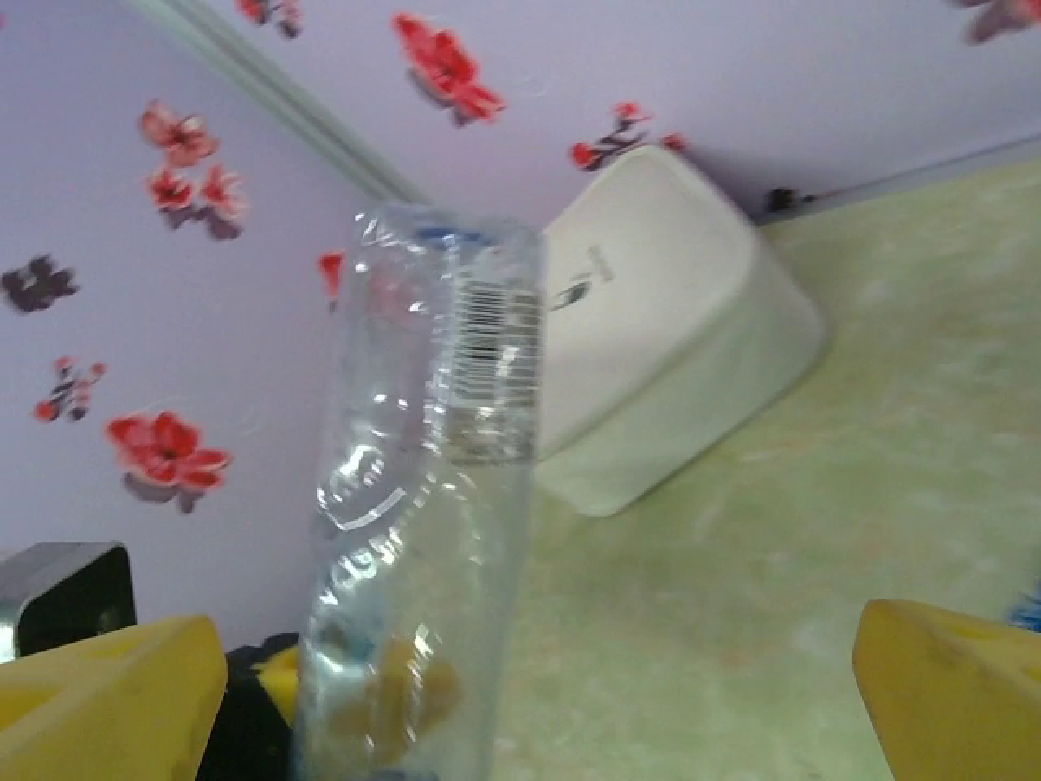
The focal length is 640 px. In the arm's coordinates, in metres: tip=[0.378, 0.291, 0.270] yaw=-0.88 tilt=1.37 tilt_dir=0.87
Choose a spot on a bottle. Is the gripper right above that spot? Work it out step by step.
Bottle: at (425, 484)
Going straight down, the gripper lands: below the image
Gap right in the image ~ -0.035 m
Gap up in the image ~ 0.052 m
Image right, in the arm's axes = (cos(yaw), sin(yaw)) = (cos(-0.88), sin(-0.88)) = (0.637, -0.771)
Image up, in the arm's axes = (-sin(yaw), cos(yaw)) = (0.771, 0.637)
Move = gap right * image right + gap up * image up = -0.035 * (0.637, -0.771) + 0.052 * (0.771, 0.637) = (0.018, 0.060) m
Goal = tip + move = (0.378, 0.291) + (0.018, 0.060) = (0.396, 0.351) m
Length of the move = sqrt(0.018**2 + 0.060**2) = 0.063 m
Lined up (within 0.02 m)? 0.063 >= 0.02, so no
